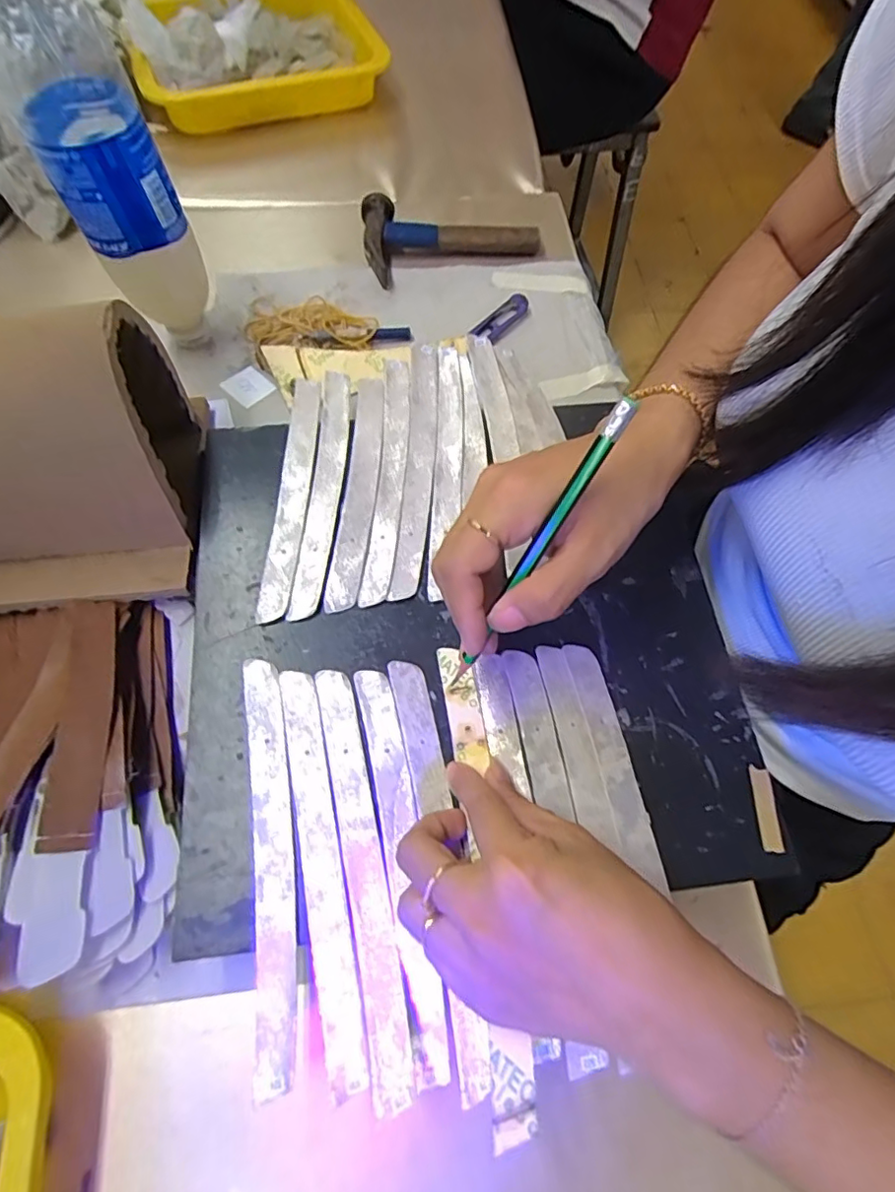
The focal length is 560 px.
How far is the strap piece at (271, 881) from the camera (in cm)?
27.2
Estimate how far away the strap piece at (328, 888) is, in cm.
27.1
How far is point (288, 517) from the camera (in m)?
0.353
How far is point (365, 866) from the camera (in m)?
0.265
